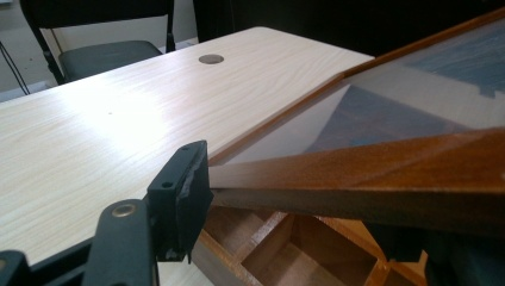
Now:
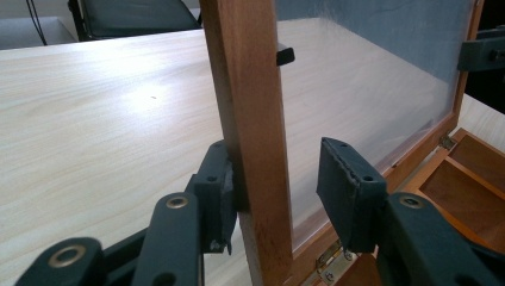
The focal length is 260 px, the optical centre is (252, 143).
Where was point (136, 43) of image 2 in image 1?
[96, 79]
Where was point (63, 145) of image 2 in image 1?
[43, 155]
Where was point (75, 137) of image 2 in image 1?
[52, 148]
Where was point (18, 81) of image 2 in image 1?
[7, 122]
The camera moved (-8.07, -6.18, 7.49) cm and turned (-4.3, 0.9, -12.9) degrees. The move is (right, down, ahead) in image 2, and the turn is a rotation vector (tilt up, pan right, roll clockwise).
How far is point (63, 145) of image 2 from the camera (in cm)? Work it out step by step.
Same point in image 1: (43, 155)
Lens distortion: small
Corrected for the turn = (43, 155) rotated by (4.3, -0.9, 12.9) degrees = (40, 87)
Shift in y = 87 - 145 = -58 px
Pixels from centre = 87 - 143 = -56 px
Depth = (focal length * move down - pixels from centre * move ahead) / shift = (260 * (-6.18) - (-56) * 7.49) / (-58) = (-1606.8 - (-419.44)) / (-58) = -1187.36 / (-58) = 20.5 cm
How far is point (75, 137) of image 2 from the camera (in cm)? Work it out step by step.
Same point in image 1: (52, 148)
Lens distortion: small
Corrected for the turn = (52, 148) rotated by (4.3, -0.9, 12.9) degrees = (50, 82)
Shift in y = 82 - 137 = -55 px
Pixels from centre = 82 - 143 = -61 px
Depth = (focal length * move down - pixels from centre * move ahead) / shift = (260 * (-6.18) - (-61) * 7.49) / (-55) = (-1606.8 - (-456.89)) / (-55) = -1149.91 / (-55) = 20.9 cm
